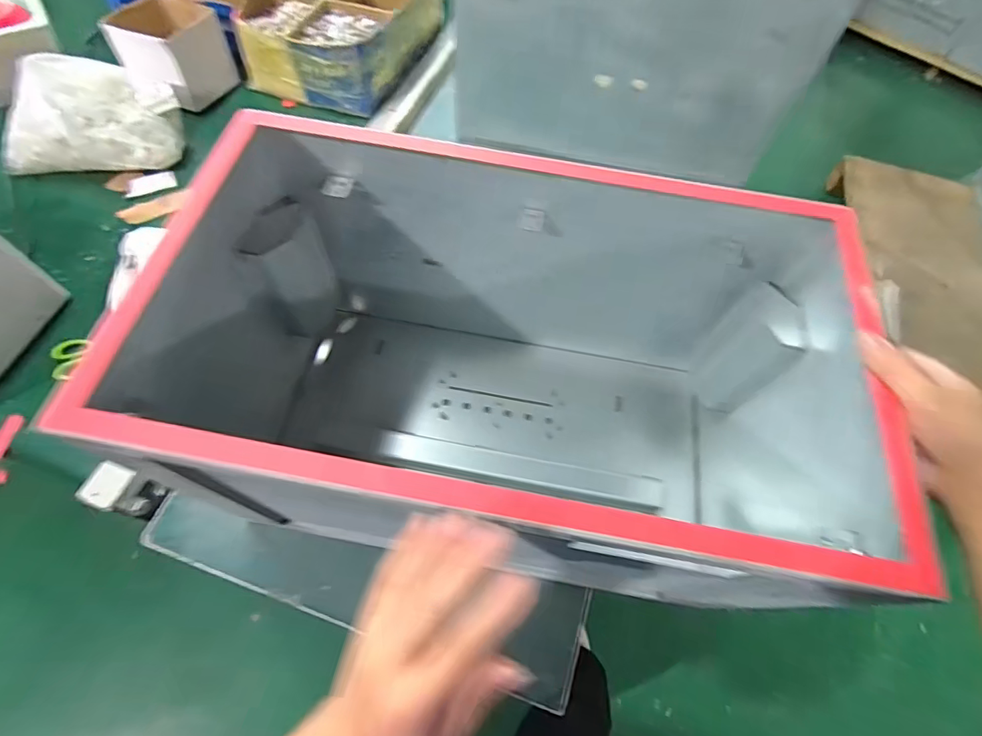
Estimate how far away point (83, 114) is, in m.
0.68
